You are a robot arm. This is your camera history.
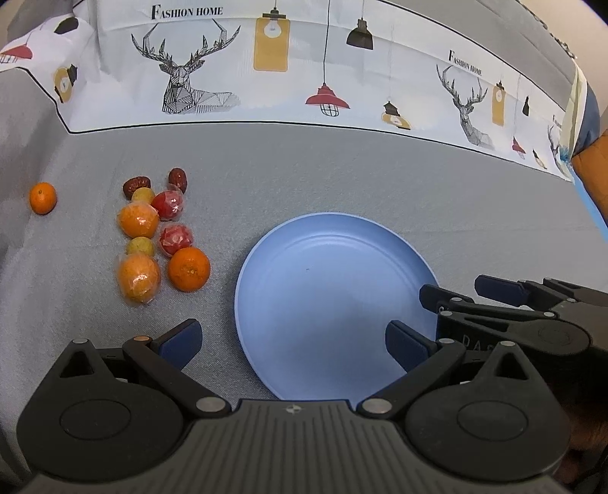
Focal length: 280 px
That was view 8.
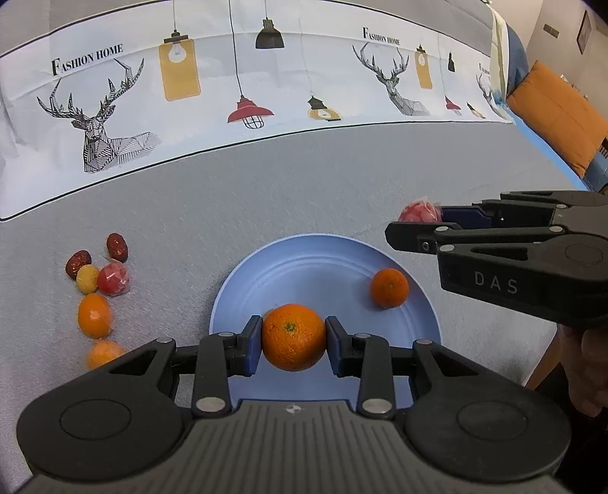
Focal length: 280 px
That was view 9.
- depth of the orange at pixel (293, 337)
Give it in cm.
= 13
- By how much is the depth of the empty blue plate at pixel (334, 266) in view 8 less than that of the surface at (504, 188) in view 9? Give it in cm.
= 18
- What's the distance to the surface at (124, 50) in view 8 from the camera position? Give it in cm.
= 32
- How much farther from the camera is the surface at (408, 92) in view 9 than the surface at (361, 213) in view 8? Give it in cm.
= 26
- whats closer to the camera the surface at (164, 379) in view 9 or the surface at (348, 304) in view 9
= surface at (164, 379) in view 9
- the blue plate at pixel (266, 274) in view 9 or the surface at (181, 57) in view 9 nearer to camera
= blue plate at pixel (266, 274) in view 9
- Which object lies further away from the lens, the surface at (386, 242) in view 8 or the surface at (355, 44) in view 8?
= surface at (355, 44) in view 8
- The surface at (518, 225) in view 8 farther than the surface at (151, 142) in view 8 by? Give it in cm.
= 8
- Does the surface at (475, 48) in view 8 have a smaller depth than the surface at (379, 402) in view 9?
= No.
